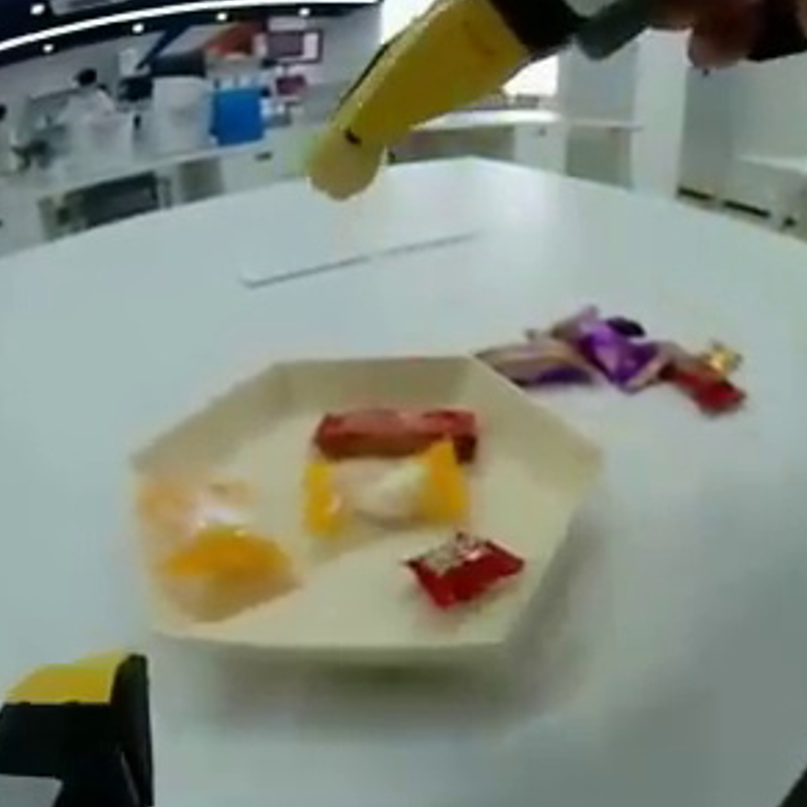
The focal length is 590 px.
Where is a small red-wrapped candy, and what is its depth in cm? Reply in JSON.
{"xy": [465, 567], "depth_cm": 21.6}
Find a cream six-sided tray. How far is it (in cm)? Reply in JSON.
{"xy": [515, 460], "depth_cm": 29.4}
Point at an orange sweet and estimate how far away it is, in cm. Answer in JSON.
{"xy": [222, 556], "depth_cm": 20.4}
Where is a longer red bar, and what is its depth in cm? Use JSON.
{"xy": [396, 432], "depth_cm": 29.6}
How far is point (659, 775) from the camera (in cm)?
15.8
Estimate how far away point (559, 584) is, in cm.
23.4
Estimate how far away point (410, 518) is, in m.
0.250
